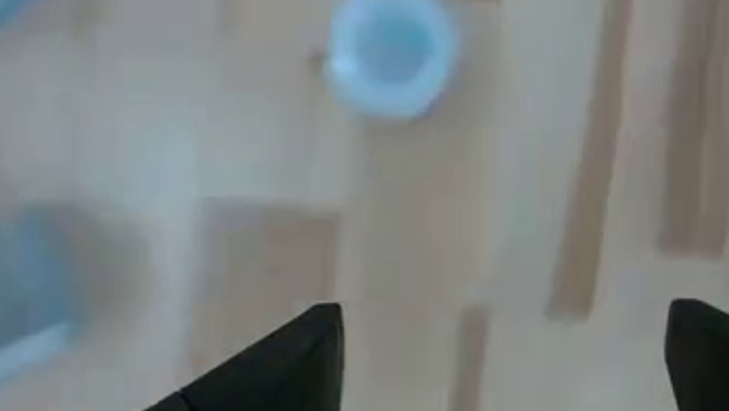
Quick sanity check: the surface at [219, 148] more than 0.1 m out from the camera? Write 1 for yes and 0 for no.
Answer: 1
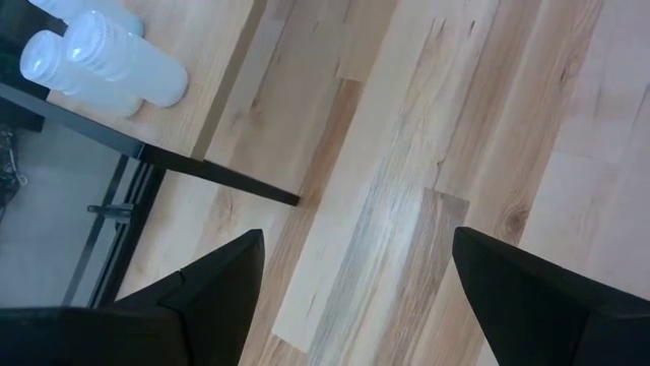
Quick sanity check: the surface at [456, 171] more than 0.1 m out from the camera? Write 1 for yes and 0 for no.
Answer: 1
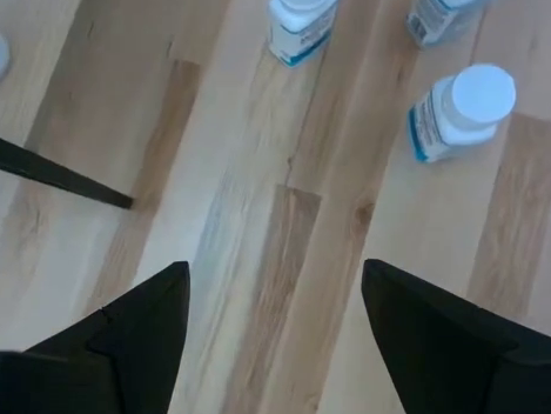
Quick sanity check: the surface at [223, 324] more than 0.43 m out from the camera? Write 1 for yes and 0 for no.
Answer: 0
